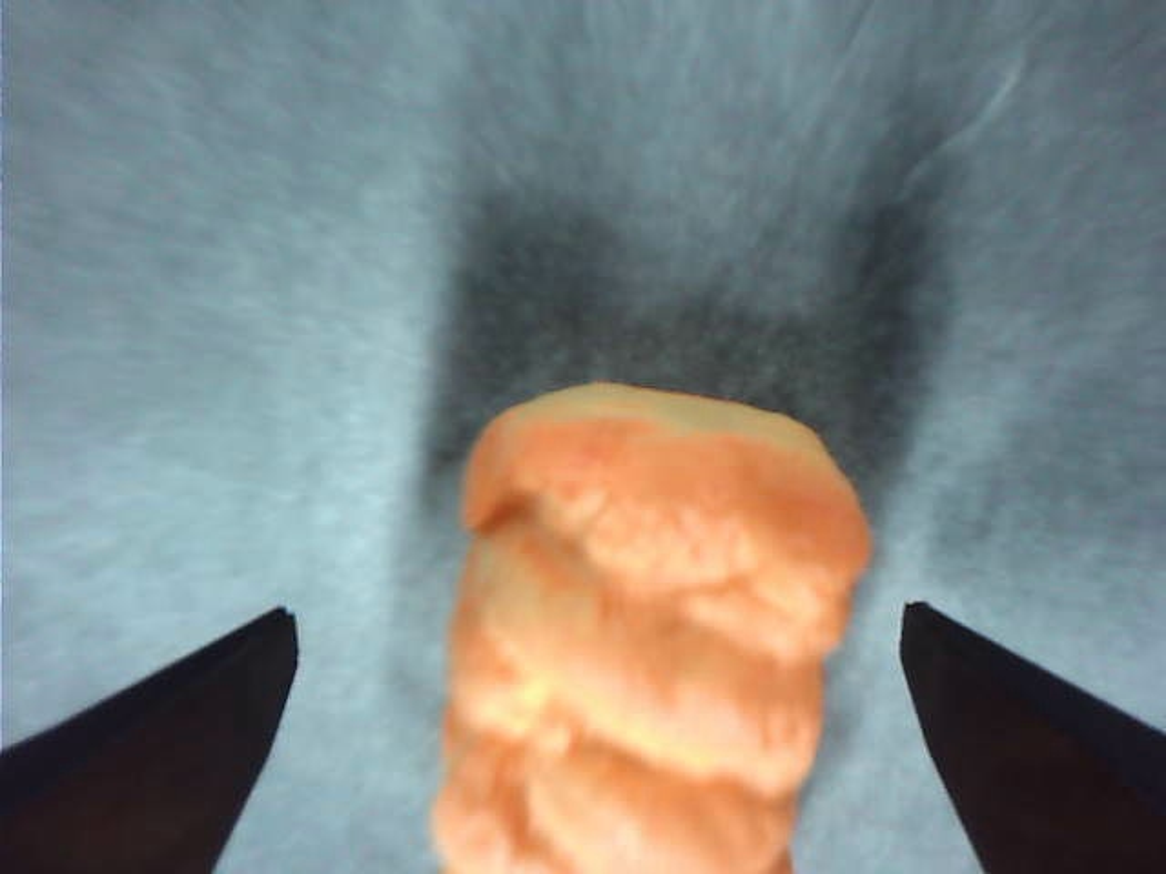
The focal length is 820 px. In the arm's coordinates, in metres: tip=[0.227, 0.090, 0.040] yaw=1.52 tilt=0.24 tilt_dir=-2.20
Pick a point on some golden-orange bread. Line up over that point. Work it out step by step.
Golden-orange bread: at (656, 638)
Spot straight below the gripper: (604, 631)
Gap right in the picture ≈ 0.009 m
Gap up in the picture ≈ 0.006 m
Picture right, in the arm's axes = (cos(yaw), sin(yaw)) = (cos(1.52), sin(1.52)) = (0.051, 0.999)
Picture up, in the arm's axes = (-sin(yaw), cos(yaw)) = (-0.999, 0.051)
Move = gap right × picture right + gap up × picture up = 0.009 × (0.051, 0.999) + 0.006 × (-0.999, 0.051) = (-0.006, 0.009) m
New position = tip + move = (0.227, 0.090) + (-0.006, 0.009) = (0.221, 0.099) m
Distance to move = √((-0.006)² + 0.009²) = 0.011 m
Lined up already (within 0.02 m)? 0.011 < 0.02, so yes
